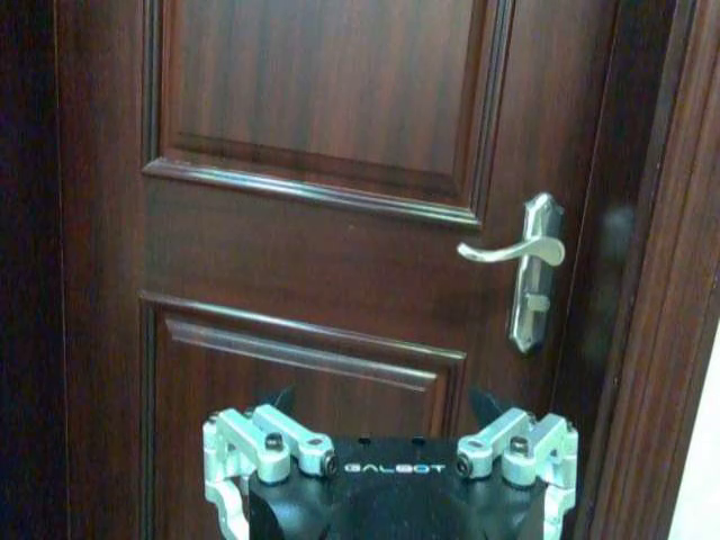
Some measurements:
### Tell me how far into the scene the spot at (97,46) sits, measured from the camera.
18.7 in

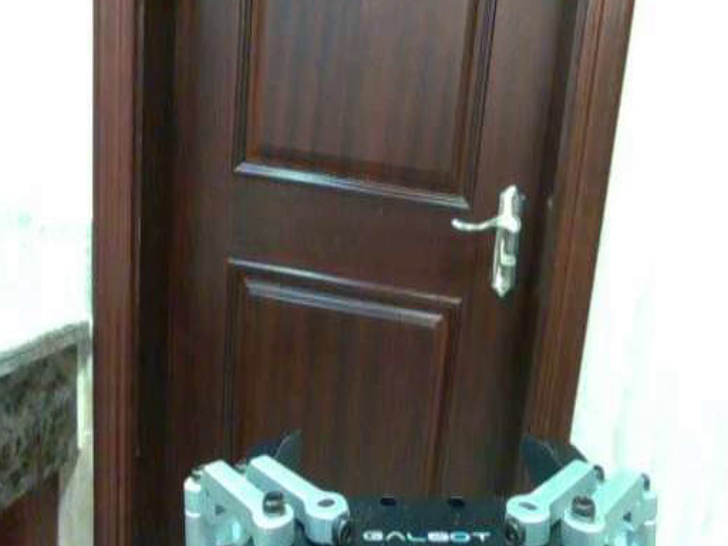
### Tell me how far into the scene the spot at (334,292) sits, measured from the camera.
35.4 in

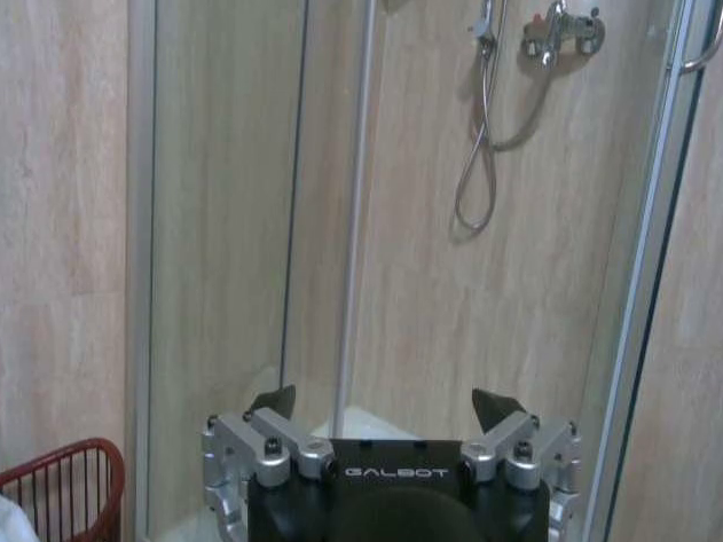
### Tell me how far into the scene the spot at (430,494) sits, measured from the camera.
4.8 in

